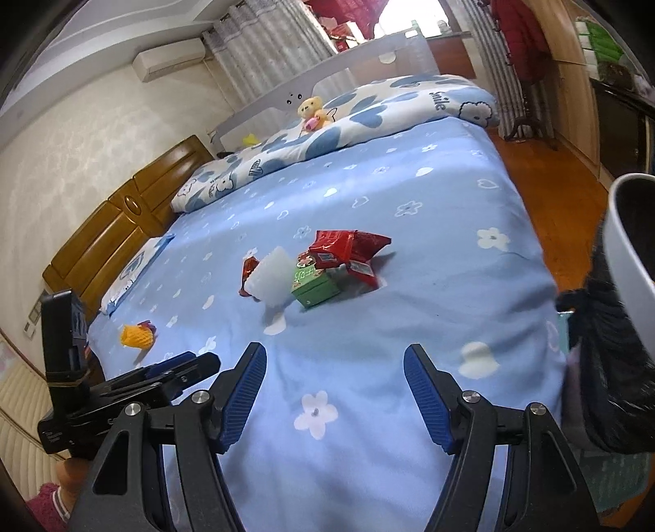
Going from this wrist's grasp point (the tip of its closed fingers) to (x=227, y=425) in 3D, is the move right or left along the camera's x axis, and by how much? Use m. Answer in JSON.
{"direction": "left", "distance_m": 0.034}

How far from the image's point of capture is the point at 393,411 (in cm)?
16.3

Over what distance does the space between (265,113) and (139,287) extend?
141.4 cm

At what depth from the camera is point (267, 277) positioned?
30.4cm

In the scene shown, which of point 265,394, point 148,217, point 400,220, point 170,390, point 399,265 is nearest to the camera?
point 170,390

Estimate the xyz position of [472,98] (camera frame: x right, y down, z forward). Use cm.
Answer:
(48.1, -62.4, 59.3)

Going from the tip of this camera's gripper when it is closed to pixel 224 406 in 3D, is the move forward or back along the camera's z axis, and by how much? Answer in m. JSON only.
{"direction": "back", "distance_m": 0.059}

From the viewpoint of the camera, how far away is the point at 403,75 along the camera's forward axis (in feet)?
3.29

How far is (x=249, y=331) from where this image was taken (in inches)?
12.79

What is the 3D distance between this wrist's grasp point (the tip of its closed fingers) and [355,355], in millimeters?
91

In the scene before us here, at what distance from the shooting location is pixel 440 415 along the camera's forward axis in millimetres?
72

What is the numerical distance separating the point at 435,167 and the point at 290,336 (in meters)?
0.39

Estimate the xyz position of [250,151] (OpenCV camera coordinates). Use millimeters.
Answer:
(-532, -850, 1447)

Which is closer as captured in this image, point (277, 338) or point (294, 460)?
point (294, 460)

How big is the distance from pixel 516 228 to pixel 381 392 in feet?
0.84

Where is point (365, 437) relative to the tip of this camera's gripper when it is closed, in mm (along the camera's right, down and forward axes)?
(23, 76, 27)

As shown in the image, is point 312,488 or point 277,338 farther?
point 277,338

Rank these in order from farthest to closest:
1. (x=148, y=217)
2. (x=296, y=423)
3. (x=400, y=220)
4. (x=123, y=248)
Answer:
(x=148, y=217), (x=123, y=248), (x=400, y=220), (x=296, y=423)

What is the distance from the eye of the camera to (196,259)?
74.0cm

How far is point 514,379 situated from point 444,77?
1198mm

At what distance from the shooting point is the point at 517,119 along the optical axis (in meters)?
1.25

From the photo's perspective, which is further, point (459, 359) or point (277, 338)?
point (277, 338)

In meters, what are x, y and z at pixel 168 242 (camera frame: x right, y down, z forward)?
(-0.956, -0.229, 1.251)

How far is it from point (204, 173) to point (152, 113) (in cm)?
88.1

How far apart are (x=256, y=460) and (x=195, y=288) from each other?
1.653ft

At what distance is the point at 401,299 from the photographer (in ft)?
0.77

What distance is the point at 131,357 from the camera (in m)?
0.48
